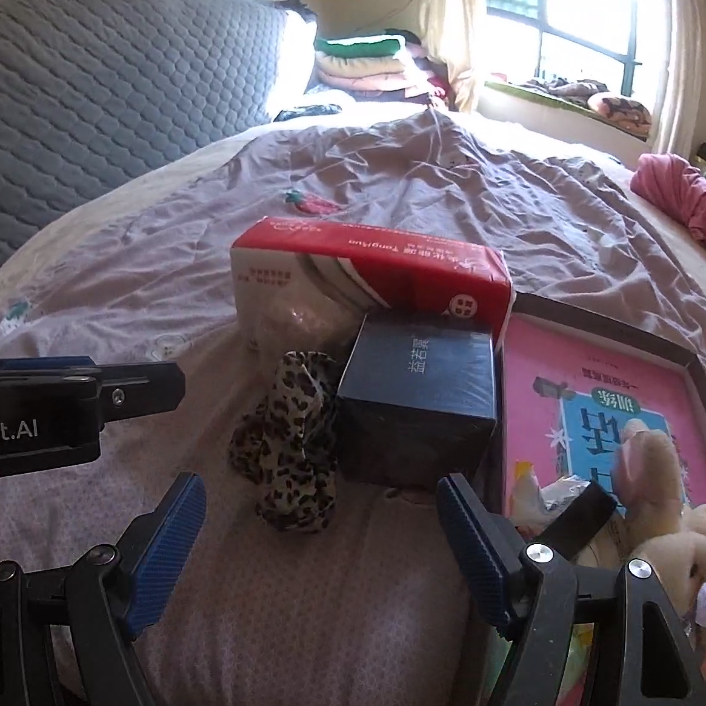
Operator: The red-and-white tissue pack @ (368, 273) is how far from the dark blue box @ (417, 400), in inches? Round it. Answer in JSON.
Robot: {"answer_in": 3}
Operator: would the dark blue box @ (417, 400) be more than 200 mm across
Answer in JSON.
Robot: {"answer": false}
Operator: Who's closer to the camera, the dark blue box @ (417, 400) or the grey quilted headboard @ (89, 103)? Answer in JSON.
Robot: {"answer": "dark blue box"}
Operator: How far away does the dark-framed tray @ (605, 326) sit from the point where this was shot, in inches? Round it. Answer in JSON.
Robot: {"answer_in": 10}
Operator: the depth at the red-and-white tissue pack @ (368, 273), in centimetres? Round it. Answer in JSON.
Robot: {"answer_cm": 21}
